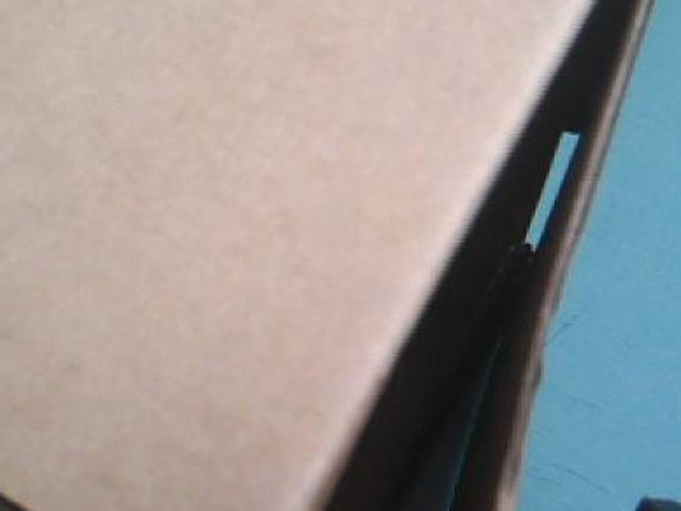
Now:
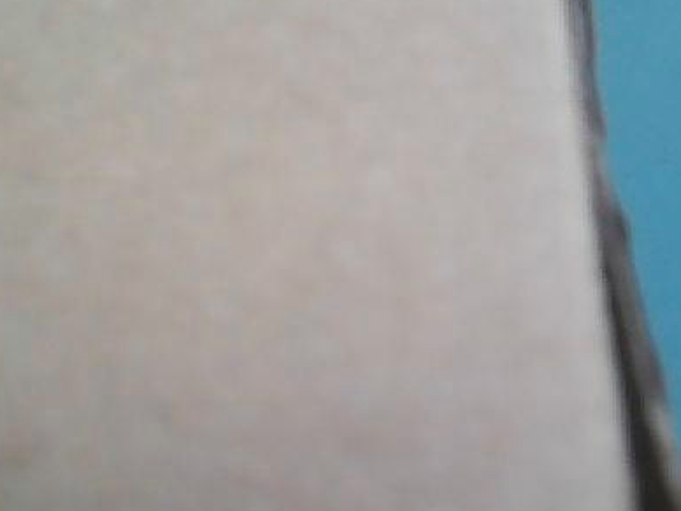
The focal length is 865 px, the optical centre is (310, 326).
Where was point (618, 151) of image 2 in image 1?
out of view
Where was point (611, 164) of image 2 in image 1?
out of view
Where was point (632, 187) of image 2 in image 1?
out of view
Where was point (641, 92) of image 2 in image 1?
out of view
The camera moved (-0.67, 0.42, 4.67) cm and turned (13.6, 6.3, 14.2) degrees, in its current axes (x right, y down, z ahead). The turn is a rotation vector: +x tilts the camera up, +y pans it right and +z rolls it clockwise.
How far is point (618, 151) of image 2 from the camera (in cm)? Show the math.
In image 1: out of view, so can't triangulate
Depth ≈ 27.7 cm
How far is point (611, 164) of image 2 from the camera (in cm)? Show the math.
In image 1: out of view, so can't triangulate
Depth ≈ 27.5 cm
